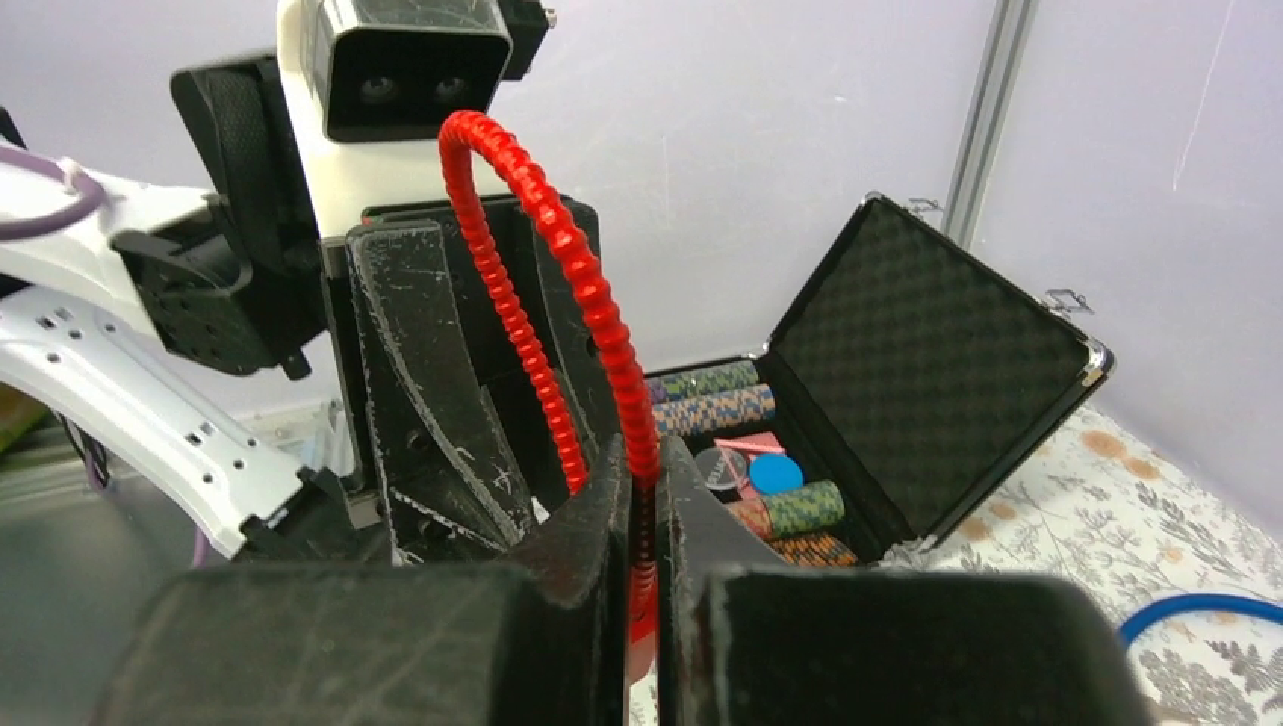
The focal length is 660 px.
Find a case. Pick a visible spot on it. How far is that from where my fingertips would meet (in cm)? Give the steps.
Where the fingertips would meet: pixel (644, 451), depth ≈ 14.9 cm
Case: pixel (923, 369), depth ≈ 55.8 cm
Forward = object depth - fingertip depth = 55.8 - 14.9 = 40.9 cm
Right of the fingertips ≈ 23.7 cm
Down from the fingertips ≈ -1.9 cm
Straight-line distance = √(forward² + right² + down²) = √(40.9² + 23.7² + (-1.9)²) = 47.3 cm
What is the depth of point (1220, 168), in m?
0.557
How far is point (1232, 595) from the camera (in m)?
0.512
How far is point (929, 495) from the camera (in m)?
0.520
